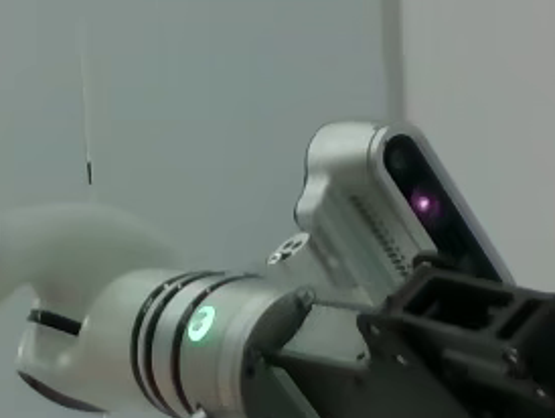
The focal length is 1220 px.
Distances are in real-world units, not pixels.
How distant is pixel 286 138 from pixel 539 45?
42.9cm

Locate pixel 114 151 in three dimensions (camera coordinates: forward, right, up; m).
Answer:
(1.451, -0.193, 0.069)

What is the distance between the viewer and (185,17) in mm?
1452

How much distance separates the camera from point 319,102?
57.64 inches

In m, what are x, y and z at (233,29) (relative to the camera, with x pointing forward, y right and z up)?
(1.456, -0.052, 0.210)

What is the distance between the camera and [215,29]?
145.5 centimetres

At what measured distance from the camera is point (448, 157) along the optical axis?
4.316 ft

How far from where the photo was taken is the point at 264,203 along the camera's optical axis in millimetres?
1464

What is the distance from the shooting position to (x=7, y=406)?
1476 millimetres

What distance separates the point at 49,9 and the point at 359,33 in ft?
1.193

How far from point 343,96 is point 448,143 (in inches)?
7.61

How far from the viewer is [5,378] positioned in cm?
147.4

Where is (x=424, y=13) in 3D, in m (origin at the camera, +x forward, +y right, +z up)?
(1.373, 0.157, 0.211)

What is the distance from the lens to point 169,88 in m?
1.453

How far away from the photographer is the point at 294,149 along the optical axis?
1464 millimetres
